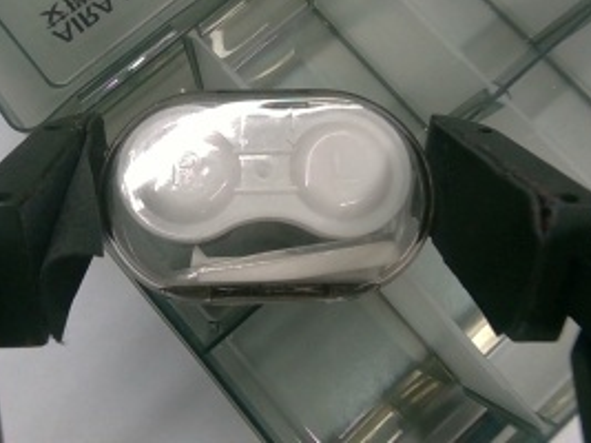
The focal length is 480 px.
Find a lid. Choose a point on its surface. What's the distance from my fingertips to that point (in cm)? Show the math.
Where the fingertips would meet: at (260, 156), depth ≈ 10.8 cm
Lid: at (266, 193), depth ≈ 8.3 cm
Forward = object depth − fingertip depth = 8.3 − 10.8 = -2.5 cm
Right of the fingertips ≈ 0.0 cm
Down from the fingertips ≈ 0.7 cm
Straight-line distance = √(forward² + right² + down²) = √((-2.5)² + 0.0² + 0.7²) = 2.6 cm
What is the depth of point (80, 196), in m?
0.083
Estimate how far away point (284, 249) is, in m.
0.082
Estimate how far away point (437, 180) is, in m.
0.090
